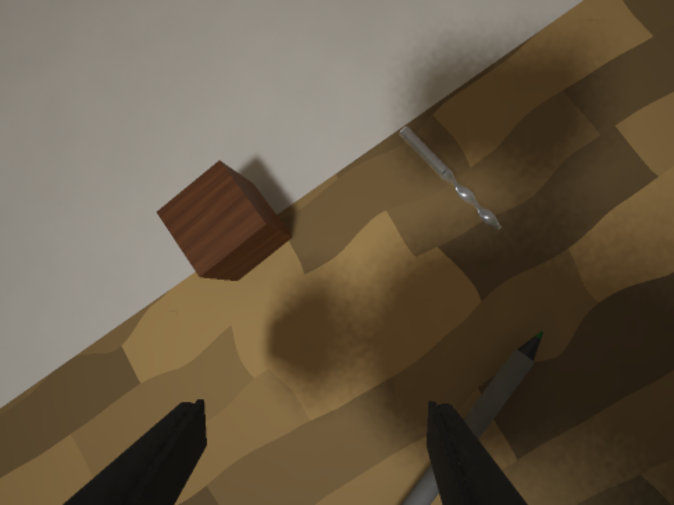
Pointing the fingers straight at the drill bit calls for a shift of 5.1 cm to the right and 7.2 cm up.
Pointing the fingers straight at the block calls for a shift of 3.8 cm to the left and 5.4 cm up.
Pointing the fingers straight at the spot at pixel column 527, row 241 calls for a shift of 8.2 cm to the right and 4.6 cm up.
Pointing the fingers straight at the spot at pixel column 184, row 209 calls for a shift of 5.4 cm to the left and 5.9 cm up.
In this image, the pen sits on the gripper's right.
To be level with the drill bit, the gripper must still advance 6.4 cm.
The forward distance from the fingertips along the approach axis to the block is 4.4 cm.
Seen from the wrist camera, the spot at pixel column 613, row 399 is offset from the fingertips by 10.9 cm to the right.
